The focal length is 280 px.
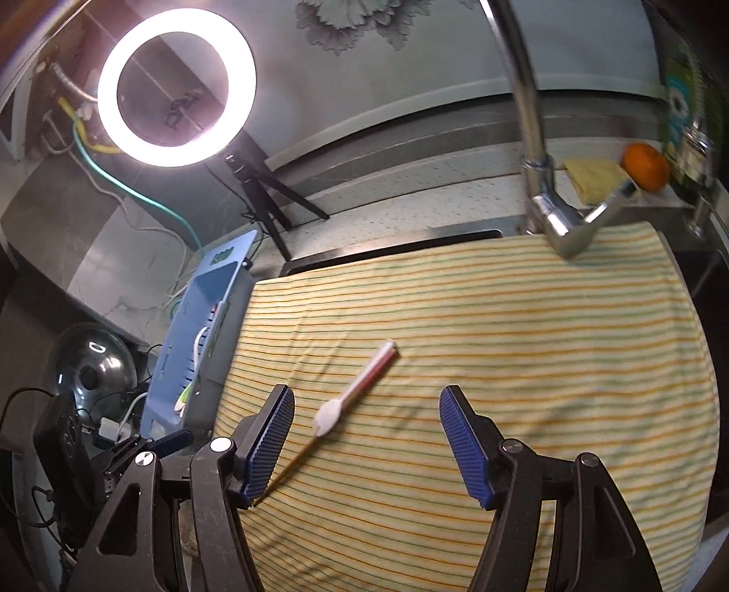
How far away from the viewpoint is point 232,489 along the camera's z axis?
6.0 centimetres

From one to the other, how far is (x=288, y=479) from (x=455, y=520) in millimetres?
162

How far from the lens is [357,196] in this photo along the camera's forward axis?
0.444 m

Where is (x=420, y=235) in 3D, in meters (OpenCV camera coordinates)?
(0.072, -0.108, 0.359)

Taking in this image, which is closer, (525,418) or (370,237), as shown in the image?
(525,418)

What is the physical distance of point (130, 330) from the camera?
0.515 metres

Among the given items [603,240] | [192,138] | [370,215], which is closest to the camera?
[603,240]

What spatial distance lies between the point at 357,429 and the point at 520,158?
1.317ft

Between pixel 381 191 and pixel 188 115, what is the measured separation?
0.367 meters

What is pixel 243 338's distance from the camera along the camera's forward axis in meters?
0.370

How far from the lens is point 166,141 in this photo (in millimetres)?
302

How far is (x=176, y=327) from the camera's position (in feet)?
1.440

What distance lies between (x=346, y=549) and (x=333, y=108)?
56.2 cm

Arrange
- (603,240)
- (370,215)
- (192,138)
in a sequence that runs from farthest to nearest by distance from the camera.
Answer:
1. (370,215)
2. (192,138)
3. (603,240)

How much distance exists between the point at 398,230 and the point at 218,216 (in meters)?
0.430

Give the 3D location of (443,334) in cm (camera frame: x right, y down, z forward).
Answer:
(6.6, 1.6, 23.5)

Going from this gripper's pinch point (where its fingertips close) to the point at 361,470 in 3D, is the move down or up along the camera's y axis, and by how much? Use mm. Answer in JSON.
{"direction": "down", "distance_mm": 92}

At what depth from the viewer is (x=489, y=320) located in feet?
0.725

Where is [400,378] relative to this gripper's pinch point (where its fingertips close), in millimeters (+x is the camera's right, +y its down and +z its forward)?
(28, 16, 106)

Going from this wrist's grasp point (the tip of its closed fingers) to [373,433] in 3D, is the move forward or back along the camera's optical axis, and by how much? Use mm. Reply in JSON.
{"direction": "forward", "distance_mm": 94}

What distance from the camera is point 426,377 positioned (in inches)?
8.81

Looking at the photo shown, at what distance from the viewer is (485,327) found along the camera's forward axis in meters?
0.220

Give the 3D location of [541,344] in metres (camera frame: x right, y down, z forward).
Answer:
(0.136, 0.021, 0.189)

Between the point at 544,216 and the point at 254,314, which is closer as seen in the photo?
the point at 544,216

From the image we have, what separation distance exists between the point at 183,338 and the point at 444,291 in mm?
462

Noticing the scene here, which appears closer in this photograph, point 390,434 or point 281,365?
point 390,434

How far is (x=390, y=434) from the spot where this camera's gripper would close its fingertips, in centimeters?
10.6
